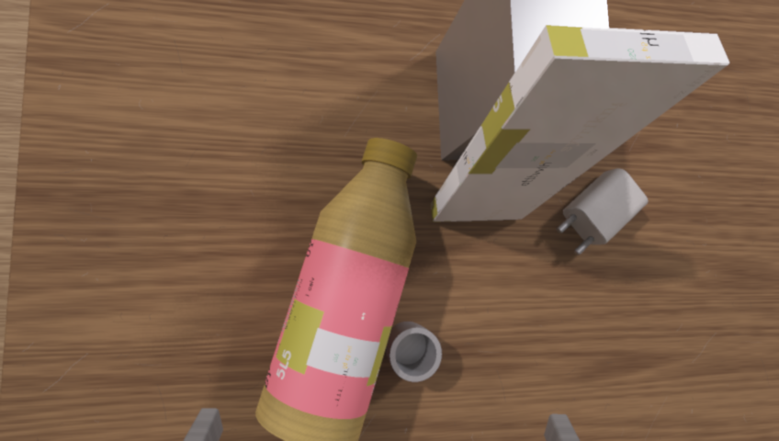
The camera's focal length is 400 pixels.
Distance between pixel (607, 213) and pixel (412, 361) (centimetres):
16 centimetres
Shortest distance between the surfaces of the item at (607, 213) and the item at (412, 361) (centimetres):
11 centimetres
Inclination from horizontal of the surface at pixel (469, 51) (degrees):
90 degrees
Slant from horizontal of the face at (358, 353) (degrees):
24 degrees
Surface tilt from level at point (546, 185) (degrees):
75 degrees
